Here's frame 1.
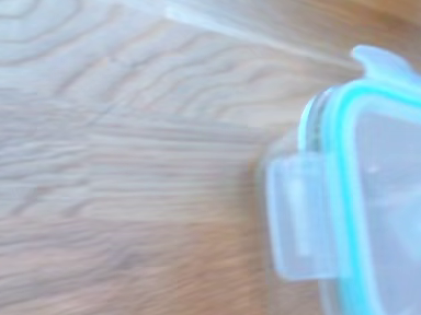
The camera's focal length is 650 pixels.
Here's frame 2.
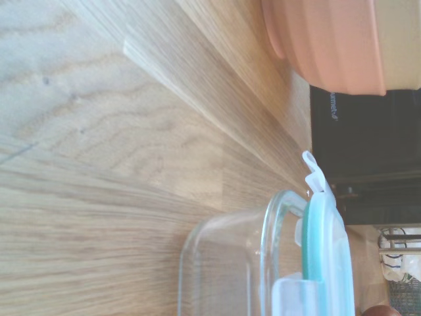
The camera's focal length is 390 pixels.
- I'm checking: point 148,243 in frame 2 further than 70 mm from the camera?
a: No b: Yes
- b
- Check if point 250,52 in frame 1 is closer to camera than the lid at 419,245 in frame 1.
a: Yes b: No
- b
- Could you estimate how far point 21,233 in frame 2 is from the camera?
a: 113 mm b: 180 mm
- a
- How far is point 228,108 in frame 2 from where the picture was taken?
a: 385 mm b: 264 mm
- b
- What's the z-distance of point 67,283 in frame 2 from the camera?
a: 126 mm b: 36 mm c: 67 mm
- a
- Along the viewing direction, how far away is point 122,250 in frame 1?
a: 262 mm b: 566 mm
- a
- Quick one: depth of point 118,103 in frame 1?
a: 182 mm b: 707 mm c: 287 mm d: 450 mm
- c
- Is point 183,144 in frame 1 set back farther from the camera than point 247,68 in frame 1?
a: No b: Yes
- a
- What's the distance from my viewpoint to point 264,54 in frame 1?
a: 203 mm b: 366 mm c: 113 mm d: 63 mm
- b
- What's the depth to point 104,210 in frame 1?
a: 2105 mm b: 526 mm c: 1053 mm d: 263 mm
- d
